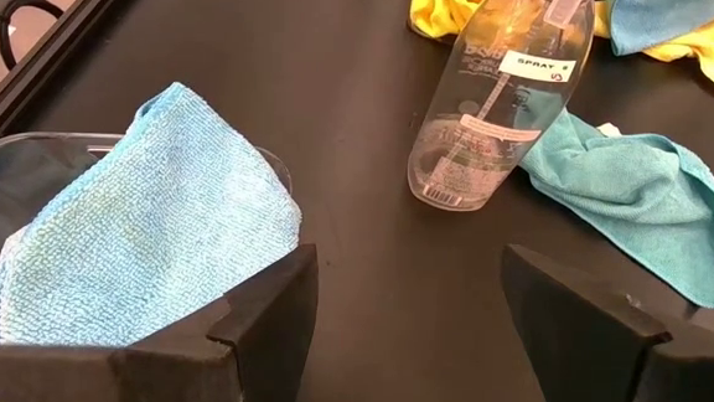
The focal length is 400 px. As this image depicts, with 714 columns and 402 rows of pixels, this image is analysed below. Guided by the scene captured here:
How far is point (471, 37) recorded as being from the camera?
0.774 feet

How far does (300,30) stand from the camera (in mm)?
435

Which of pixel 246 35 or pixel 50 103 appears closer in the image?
pixel 50 103

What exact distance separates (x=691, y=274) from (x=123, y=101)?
530 millimetres

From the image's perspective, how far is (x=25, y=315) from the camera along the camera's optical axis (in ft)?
0.412

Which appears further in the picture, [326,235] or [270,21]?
[270,21]

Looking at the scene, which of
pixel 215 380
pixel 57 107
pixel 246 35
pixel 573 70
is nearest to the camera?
pixel 215 380

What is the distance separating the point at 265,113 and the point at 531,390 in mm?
321

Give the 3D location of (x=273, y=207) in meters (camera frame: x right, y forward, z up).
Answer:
(-0.039, 0.189, -0.003)

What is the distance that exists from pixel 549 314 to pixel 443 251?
0.255 m

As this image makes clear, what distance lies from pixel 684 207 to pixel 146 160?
43.0cm

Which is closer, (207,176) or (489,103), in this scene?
(207,176)

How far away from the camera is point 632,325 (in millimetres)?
61

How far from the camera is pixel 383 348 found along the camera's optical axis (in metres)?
0.294

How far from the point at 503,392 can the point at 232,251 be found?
22.8cm

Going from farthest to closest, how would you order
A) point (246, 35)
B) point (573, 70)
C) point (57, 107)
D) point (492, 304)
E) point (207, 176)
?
point (246, 35)
point (57, 107)
point (492, 304)
point (573, 70)
point (207, 176)

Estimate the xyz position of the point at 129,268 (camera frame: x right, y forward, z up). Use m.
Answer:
(-0.084, 0.153, -0.025)

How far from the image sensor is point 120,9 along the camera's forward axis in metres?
0.423

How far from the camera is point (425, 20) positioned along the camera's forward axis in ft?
1.434

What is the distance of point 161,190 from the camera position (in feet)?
0.546

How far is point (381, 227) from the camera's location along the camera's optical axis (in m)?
0.338

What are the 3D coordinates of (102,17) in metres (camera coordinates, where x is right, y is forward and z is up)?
(-0.256, 0.413, 0.184)

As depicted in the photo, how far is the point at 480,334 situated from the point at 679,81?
1.374 feet
